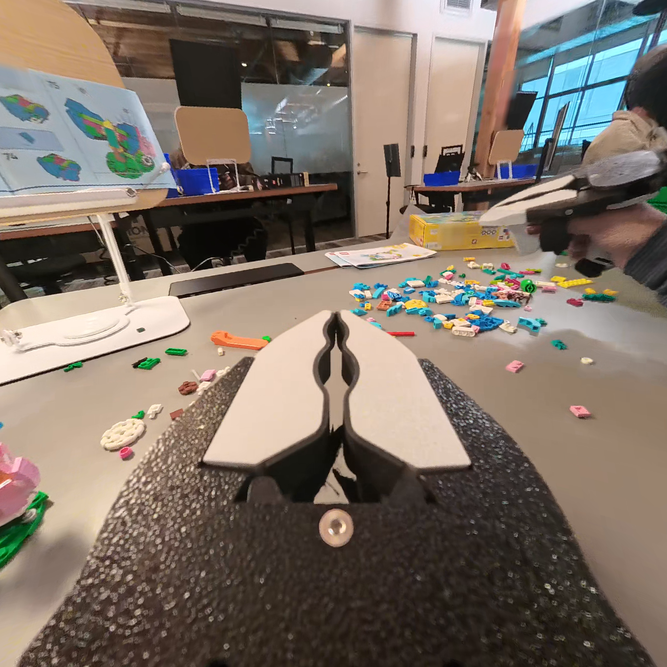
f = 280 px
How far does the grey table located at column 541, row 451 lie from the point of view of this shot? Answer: From the lens, the grey table located at column 541, row 451 is about 186 millimeters away.
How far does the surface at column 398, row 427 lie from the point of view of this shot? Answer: From the lens, the surface at column 398, row 427 is about 72 millimeters away.
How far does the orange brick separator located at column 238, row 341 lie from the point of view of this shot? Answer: From the lens, the orange brick separator located at column 238, row 341 is about 331 millimeters away.
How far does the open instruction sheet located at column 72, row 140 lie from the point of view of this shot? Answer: From the lens, the open instruction sheet located at column 72, row 140 is about 329 millimeters away.
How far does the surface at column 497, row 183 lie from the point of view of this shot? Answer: From the lens, the surface at column 497, row 183 is about 2203 millimeters away.
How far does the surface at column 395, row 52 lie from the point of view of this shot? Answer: From the lens, the surface at column 395, row 52 is about 3592 millimeters away.
